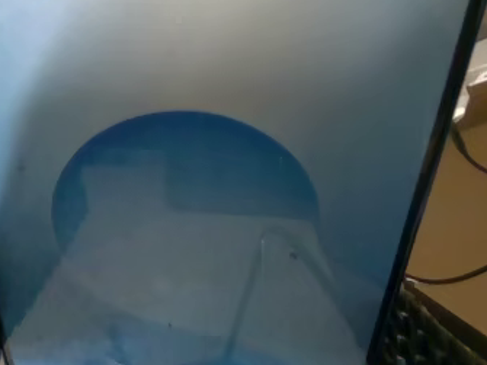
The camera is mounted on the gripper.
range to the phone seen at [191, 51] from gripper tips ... 54 millimetres
